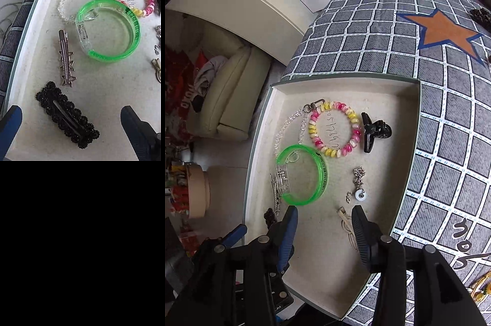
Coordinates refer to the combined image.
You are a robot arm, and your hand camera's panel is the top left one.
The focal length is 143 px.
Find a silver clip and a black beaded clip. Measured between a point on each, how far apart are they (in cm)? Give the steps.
Silver clip: at (66, 58), depth ≈ 15.6 cm
Black beaded clip: at (67, 118), depth ≈ 14.5 cm
Difference across the image ≈ 6.4 cm
Depth difference = 15.6 - 14.5 = 1.1 cm
Total distance = √(difference across the image² + depth difference²) = √(6.4² + 1.1²) = 6.5 cm
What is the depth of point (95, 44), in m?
0.16
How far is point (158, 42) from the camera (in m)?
0.16
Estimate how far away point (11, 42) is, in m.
0.17
